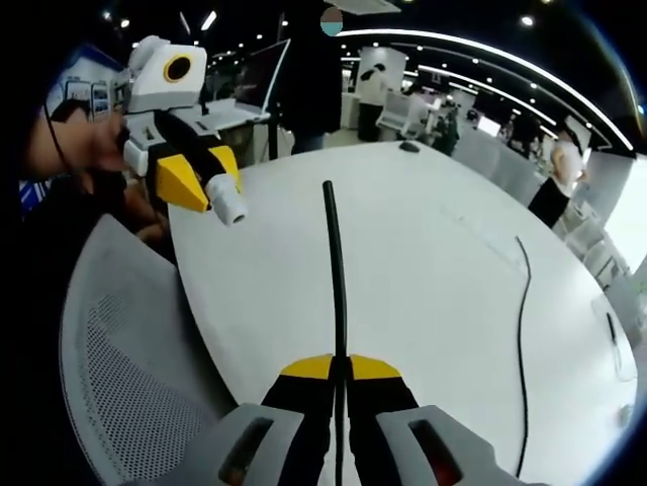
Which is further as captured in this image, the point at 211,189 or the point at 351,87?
the point at 351,87

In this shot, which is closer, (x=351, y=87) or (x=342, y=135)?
(x=342, y=135)

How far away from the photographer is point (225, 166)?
131mm

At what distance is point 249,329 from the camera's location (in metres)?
0.243

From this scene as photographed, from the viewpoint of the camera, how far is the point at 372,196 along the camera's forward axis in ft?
1.638

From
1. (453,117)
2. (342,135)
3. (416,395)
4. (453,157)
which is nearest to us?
(416,395)

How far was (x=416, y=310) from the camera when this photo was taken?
0.951 feet

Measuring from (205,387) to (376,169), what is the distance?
680mm

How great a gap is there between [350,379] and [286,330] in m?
0.192

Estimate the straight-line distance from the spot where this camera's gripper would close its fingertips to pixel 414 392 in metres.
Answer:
0.163

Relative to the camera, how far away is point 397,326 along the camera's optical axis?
26.9 centimetres

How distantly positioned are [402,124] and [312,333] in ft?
9.758

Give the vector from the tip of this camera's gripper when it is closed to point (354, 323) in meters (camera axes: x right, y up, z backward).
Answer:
(0.024, -0.032, -0.142)

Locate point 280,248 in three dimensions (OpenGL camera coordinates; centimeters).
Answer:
(-8.8, 0.5, -34.9)

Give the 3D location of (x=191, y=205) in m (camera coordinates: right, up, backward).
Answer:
(-0.088, 0.029, -0.109)

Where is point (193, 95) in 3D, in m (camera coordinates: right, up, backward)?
(-0.134, 0.150, -0.130)

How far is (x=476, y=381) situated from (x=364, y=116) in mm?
3536

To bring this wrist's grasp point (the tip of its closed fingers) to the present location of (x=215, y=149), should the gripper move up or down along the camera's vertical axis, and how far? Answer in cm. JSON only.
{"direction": "up", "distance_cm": 14.0}

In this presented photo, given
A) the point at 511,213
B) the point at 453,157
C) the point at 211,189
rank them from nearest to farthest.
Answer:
the point at 211,189
the point at 511,213
the point at 453,157

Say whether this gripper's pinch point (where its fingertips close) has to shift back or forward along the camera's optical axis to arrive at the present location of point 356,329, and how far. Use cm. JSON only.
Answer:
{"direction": "forward", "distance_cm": 13.6}

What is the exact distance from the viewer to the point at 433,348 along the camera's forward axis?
24.6 centimetres

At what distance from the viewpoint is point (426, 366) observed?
22.8cm

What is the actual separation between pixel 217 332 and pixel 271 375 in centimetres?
8.9

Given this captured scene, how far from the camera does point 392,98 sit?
2.300m

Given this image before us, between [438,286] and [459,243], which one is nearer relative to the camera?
[438,286]

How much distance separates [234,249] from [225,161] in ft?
0.752

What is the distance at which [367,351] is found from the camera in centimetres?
24.1
